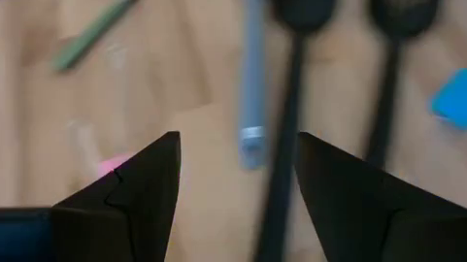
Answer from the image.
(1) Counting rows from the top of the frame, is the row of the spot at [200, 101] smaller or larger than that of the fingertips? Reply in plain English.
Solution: The row number is smaller for the spot at [200, 101].
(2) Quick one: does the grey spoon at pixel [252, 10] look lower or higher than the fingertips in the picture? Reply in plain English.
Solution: In the picture, the grey spoon at pixel [252, 10] appears higher than the fingertips.
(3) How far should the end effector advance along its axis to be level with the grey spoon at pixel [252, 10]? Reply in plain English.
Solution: Ignoring sideways offset, the grey spoon at pixel [252, 10] is ahead of the fingertips along the approach axis by 22.1 centimeters.
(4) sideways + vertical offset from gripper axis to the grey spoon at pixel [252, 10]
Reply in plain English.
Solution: The lateral and vertical move bringing the gripper in line with the grey spoon at pixel [252, 10] is 3.2 centimeters right and 2.4 centimeters up.
